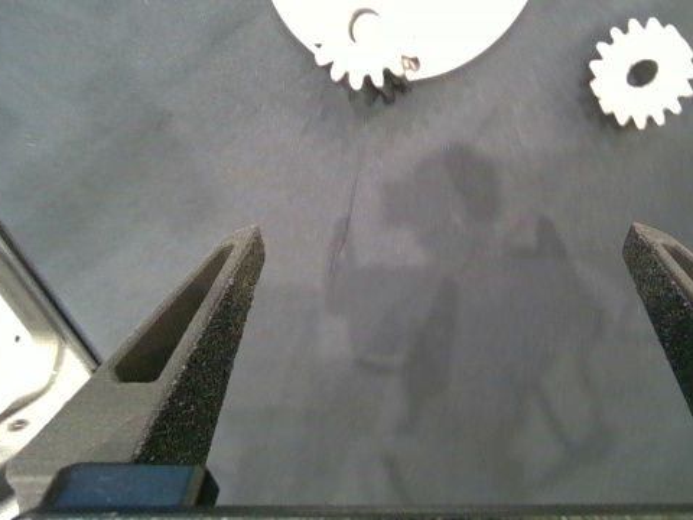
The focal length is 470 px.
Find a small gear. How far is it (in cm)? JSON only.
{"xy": [646, 71], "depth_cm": 21.7}
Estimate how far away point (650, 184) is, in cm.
22.8
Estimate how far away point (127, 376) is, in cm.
8.0
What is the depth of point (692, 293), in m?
0.10
